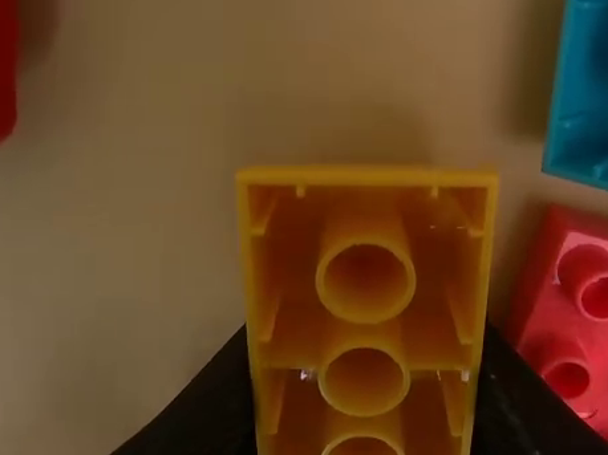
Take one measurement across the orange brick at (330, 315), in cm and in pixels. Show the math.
True size ≈ 3.2 cm
Edge pixels: (246, 315), (485, 315)
Size in the image = 485 − 246 = 239 px
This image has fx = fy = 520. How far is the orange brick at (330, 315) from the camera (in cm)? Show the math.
Depth = focal length × true size / size in the image = 520 × 3.2 / 239 = 7.0 cm
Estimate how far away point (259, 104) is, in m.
0.08
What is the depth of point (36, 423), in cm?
10.6
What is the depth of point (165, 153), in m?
0.09
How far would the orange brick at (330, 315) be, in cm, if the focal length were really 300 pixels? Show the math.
Depth = focal length × true size / size in the image = 300 × 3.2 / 239 = 4.0 cm
